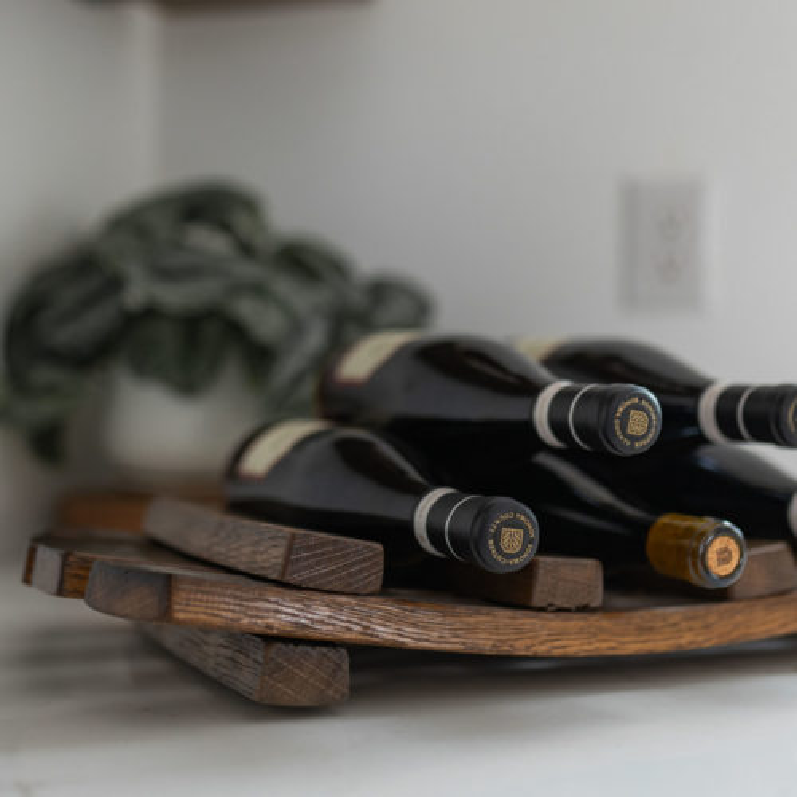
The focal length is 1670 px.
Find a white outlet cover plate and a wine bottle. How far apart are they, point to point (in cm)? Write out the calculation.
White outlet cover plate: pixel (665, 244), depth ≈ 130.9 cm
Wine bottle: pixel (480, 400), depth ≈ 94.3 cm
Offset across the image ≈ 20.3 cm
Depth offset = 130.9 - 94.3 = 36.6 cm
Straight-line distance = sqrt(offset across the image^2 + depth offset^2) = sqrt(20.3^2 + 36.6^2) = 41.9 cm
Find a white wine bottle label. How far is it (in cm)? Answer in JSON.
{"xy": [274, 447], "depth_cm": 97.2}
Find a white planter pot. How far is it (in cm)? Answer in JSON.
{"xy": [174, 429], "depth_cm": 136.0}
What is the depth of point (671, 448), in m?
0.94
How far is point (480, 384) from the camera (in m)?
0.95
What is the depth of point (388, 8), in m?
1.46
